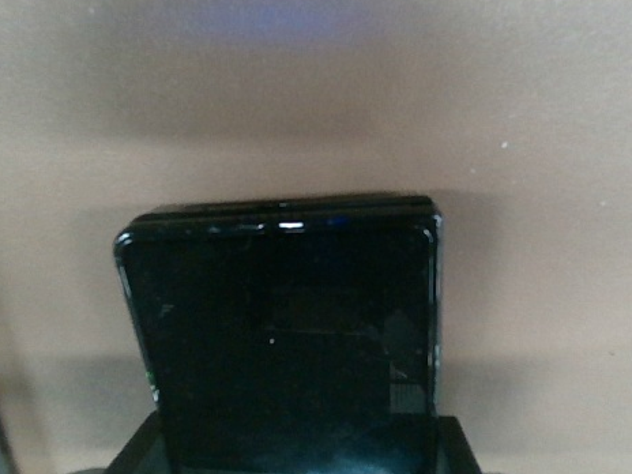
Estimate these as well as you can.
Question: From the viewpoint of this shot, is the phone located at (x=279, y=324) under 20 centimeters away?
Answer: yes

